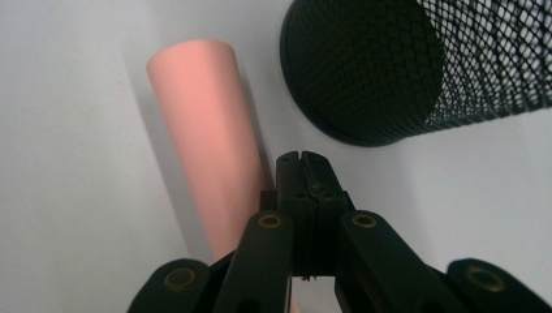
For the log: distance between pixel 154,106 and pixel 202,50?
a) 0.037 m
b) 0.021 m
a)
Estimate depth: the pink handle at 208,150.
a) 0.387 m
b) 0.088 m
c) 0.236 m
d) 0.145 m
b)
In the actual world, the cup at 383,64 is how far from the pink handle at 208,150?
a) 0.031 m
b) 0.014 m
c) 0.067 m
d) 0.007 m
c)
